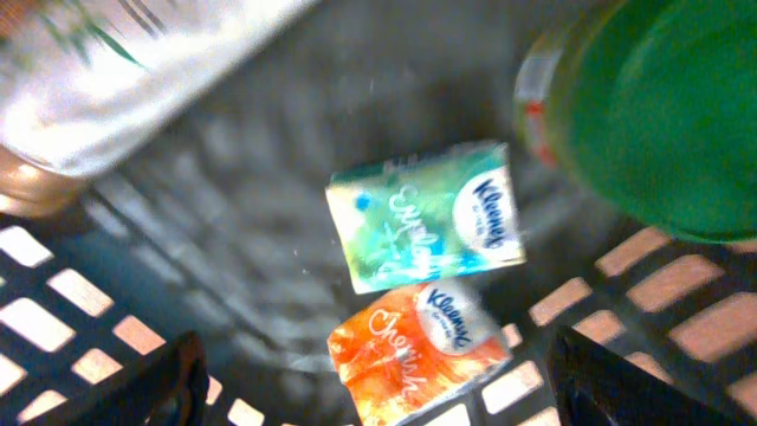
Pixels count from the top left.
Suppose a depth sensor's output is colored so far things are bright and near things are dark. Which of the green tissue pack at pixel column 427, row 231 or the green bottle at pixel column 662, row 107 shows up brighter? Format: JSON

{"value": "the green tissue pack"}

Seen from the wrist camera, if the arm fetches the green bottle at pixel column 662, row 107 and brings it back to the gripper's starting point, is the trip out a move to the left? Format: JSON

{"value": "no"}

Shifting the green bottle at pixel column 662, row 107 which way, right or left in the camera view, would widen the horizontal gap between it and the orange tissue pack at pixel column 413, row 348? Format: JSON

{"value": "right"}

Reading the image from its top edge downward, does the green tissue pack at pixel column 427, row 231 come before the orange tissue pack at pixel column 413, row 348? Format: JSON

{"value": "yes"}

